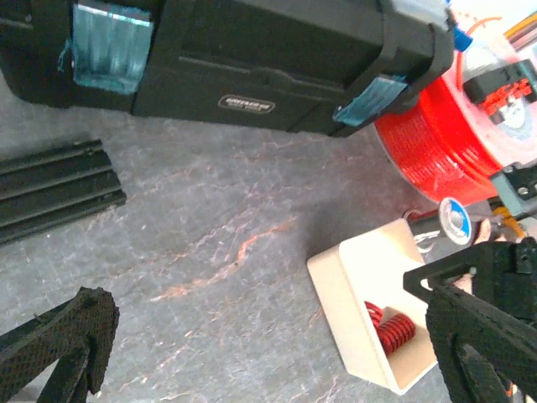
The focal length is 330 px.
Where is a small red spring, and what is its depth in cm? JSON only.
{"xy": [396, 331], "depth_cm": 36.7}
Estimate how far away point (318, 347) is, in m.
0.347
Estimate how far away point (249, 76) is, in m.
0.280
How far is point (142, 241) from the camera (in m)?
0.297
